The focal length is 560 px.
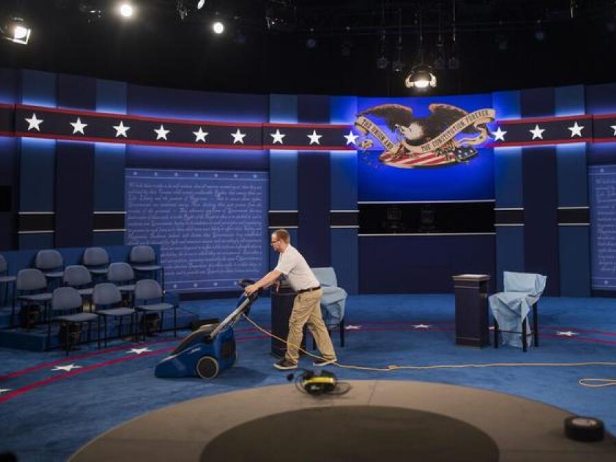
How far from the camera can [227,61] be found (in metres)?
13.4

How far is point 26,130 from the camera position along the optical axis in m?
11.1

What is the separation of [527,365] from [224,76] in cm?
973

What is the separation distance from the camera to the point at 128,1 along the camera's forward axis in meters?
9.39

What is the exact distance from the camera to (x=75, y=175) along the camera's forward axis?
458 inches

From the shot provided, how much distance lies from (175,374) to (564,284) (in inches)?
370

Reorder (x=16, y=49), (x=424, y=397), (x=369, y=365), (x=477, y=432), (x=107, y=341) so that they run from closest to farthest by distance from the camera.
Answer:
(x=477, y=432)
(x=424, y=397)
(x=369, y=365)
(x=107, y=341)
(x=16, y=49)

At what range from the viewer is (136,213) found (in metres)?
12.3

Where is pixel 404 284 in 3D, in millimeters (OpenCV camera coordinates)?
(2307, 1279, 13256)

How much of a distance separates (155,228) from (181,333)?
12.5 feet

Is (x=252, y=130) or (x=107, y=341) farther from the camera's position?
(x=252, y=130)

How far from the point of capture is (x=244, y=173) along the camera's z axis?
513 inches

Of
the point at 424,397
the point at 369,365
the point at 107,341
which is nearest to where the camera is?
the point at 424,397

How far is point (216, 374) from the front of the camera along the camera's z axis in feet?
20.4

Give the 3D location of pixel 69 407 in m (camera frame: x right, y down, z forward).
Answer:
(-2.26, 1.68, 5.44)

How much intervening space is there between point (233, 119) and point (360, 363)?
777 cm

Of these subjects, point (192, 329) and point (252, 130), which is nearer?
point (192, 329)

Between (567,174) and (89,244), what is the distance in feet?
34.2

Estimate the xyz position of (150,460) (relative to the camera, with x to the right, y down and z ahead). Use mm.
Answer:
(-582, 852, 2104)

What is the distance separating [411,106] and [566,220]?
4.42 meters

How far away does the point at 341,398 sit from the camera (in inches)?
113

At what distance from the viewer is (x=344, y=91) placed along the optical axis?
13767 millimetres

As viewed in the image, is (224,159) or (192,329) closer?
(192,329)
